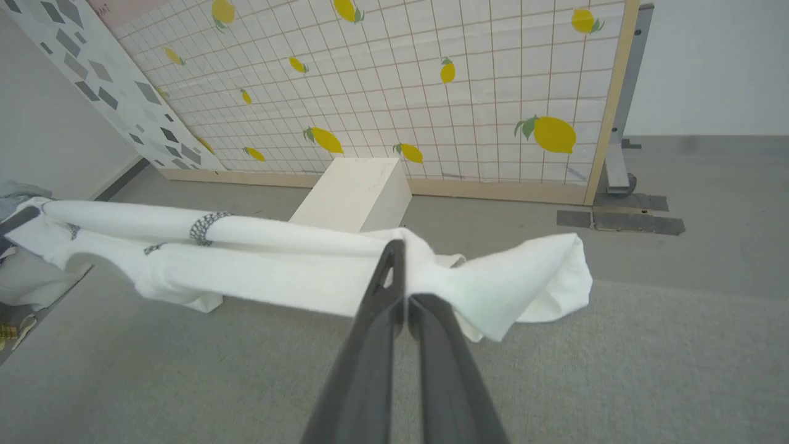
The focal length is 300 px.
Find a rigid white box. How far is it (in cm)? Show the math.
Position in the image: (357, 190)
Edge pixels: (307, 194), (411, 194)
Size in pixels = 411 - 307 = 104 px
Actual size ≈ 29.8 cm
Distance from the camera = focal length * actual size / size in pixels = 300 * 29.8 / 104 = 86.0 cm
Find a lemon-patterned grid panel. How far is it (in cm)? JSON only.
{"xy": [431, 92], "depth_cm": 66.0}
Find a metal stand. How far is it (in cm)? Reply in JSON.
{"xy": [619, 153], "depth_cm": 72.3}
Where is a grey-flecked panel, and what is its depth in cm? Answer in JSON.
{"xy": [105, 80], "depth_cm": 104.5}
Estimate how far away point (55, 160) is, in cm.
143.7
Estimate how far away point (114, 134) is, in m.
1.63
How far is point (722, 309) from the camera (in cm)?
22.4
